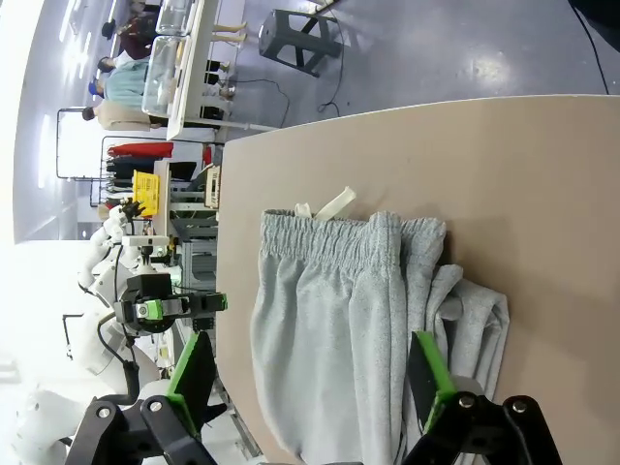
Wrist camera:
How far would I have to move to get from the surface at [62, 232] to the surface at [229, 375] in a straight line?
621 centimeters.
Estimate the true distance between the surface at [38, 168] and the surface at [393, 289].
543 centimeters.
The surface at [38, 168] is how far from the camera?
382 centimeters.
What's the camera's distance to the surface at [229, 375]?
77 centimeters.
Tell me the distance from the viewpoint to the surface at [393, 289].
21 centimeters.
